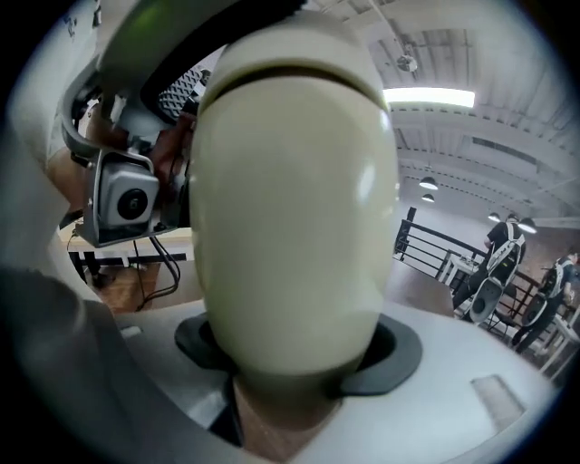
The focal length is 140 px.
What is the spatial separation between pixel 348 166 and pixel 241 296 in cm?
7.5

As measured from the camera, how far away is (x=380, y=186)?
0.196 ft

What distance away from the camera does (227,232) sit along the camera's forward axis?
57 mm

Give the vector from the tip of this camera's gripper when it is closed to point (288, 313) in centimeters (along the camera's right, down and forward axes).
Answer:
(0.4, -1.5, -5.0)

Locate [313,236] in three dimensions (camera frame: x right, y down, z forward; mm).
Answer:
(8, 2, 54)

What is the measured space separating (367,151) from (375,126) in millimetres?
20

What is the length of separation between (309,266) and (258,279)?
0.073 ft

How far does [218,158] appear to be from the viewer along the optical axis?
0.06 m

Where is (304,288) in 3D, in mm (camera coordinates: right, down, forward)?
(5, 25, 56)

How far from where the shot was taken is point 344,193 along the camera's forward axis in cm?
5.4

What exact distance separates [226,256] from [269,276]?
0.02 meters

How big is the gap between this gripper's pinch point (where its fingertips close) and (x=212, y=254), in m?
0.07

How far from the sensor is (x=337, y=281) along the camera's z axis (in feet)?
0.19

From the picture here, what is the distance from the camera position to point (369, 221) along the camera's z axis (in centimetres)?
5.9

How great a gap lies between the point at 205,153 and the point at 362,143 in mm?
78

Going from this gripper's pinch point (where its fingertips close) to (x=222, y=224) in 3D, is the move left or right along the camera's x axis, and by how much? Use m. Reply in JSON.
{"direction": "left", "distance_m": 0.025}

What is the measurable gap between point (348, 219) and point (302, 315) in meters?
0.05

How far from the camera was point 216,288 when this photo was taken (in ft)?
0.20

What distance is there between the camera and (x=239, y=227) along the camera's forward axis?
55mm

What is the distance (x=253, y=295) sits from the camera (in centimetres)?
5.6

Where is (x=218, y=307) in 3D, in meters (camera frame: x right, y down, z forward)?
(-0.040, 0.041, 0.062)
